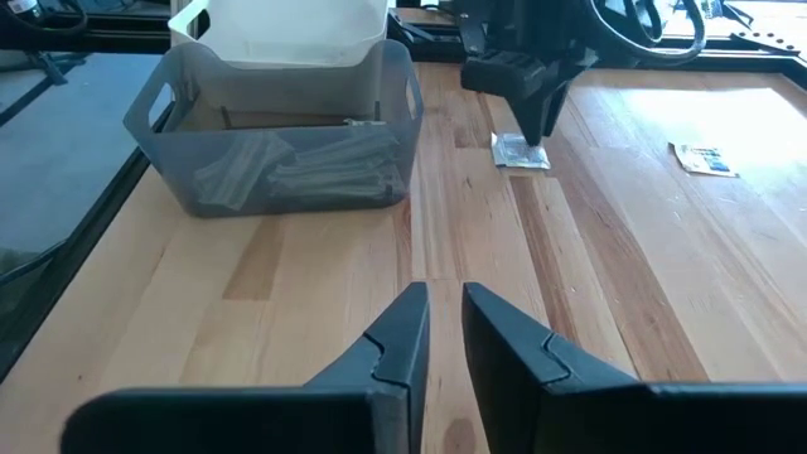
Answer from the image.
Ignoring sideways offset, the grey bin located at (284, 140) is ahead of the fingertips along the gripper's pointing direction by 18 centimeters.
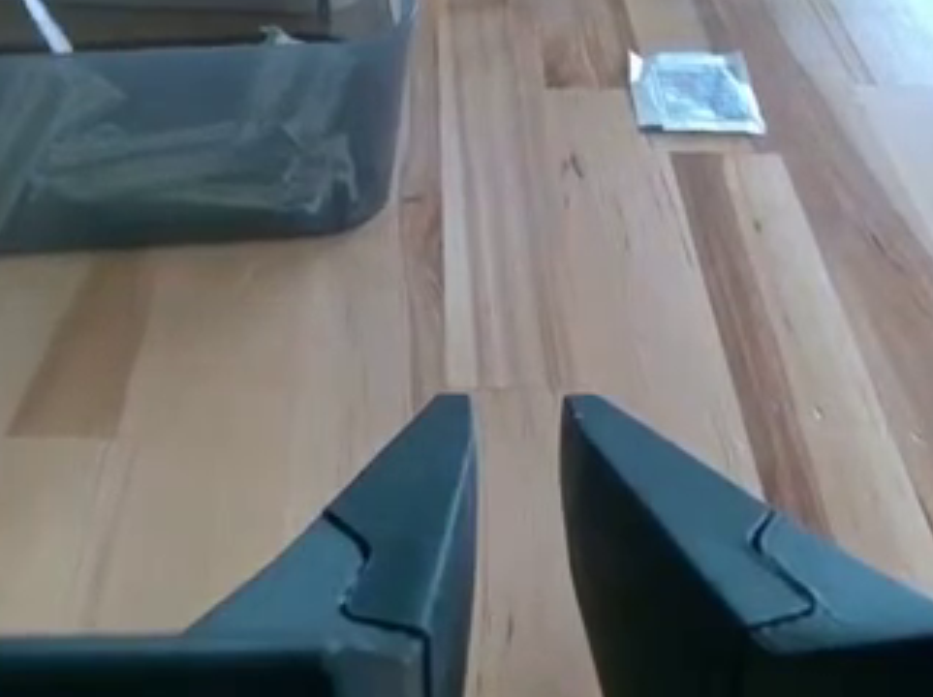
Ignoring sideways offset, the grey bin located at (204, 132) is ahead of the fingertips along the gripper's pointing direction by 19 centimeters.
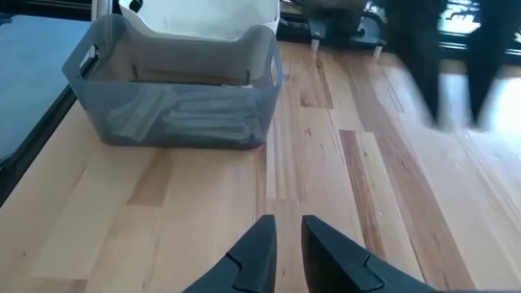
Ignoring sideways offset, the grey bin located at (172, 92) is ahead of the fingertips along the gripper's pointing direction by 19 centimeters.
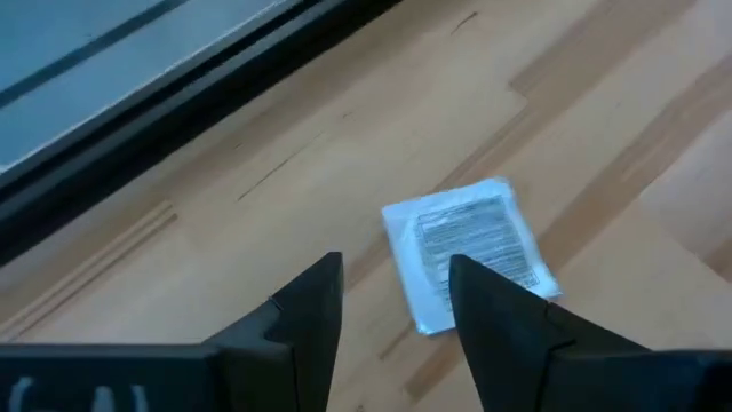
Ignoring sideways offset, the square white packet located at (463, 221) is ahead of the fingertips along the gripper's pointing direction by 5 centimeters.
